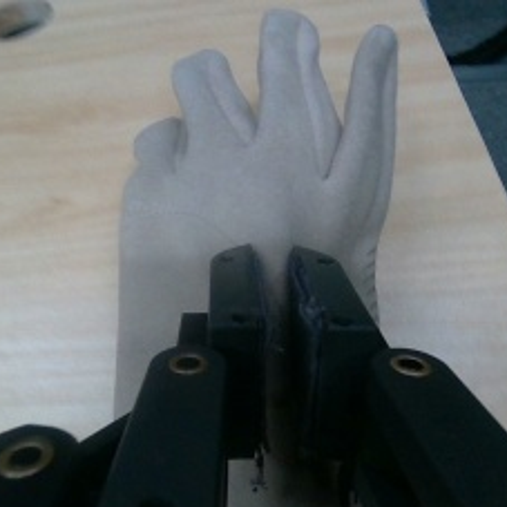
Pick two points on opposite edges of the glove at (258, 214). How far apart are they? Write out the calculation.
True size ≈ 9.3 cm
Edge pixels: (124, 210), (383, 219)
Size in the image = √((383 − 124)² + (219 − 210)²) = 259 px
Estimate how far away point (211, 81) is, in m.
0.188
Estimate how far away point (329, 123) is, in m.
0.170
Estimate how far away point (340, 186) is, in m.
0.151
